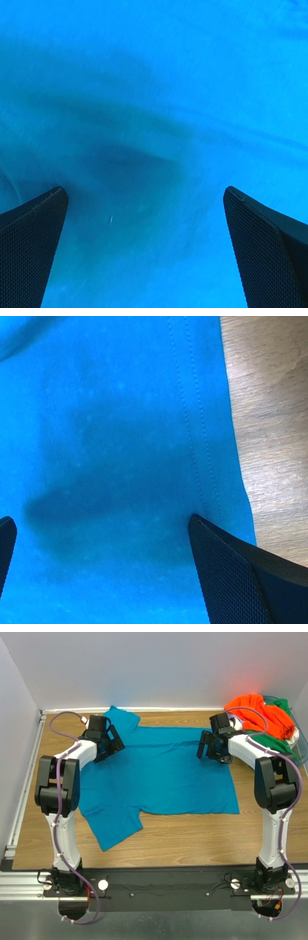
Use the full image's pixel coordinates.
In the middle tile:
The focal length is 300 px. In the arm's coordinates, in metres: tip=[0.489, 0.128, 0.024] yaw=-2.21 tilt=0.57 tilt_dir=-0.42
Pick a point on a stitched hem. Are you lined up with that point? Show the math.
Stitched hem: pixel (197, 433)
Where the gripper would land: (103, 518)
Error right in the image ~ 0.044 m
Error up in the image ~ 0.044 m
Image right, in the arm's axes = (cos(yaw), sin(yaw)) = (cos(-2.21), sin(-2.21)) = (-0.597, -0.803)
Image up, in the arm's axes = (-sin(yaw), cos(yaw)) = (0.803, -0.597)
Move = error right * image right + error up * image up = 0.044 * (-0.597, -0.803) + 0.044 * (0.803, -0.597) = (0.009, -0.062) m
New position = tip + move = (0.489, 0.128) + (0.009, -0.062) = (0.498, 0.066) m
Length of the move = sqrt(0.009**2 + (-0.062)**2) = 0.063 m
Lined up (within 0.02 m)? 0.063 >= 0.02, so no
